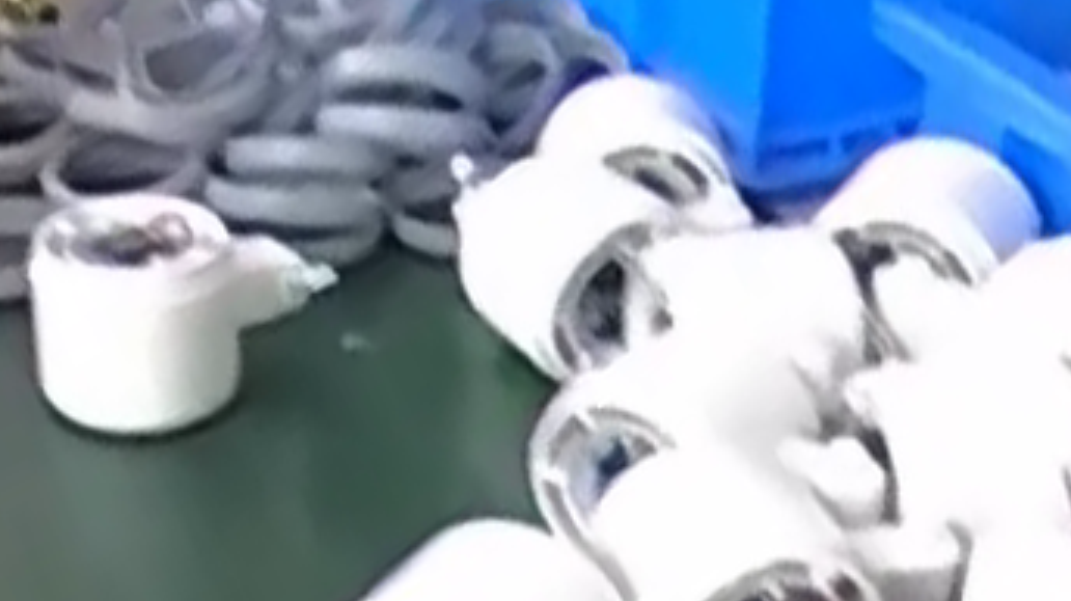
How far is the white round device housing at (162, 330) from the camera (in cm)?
65.2
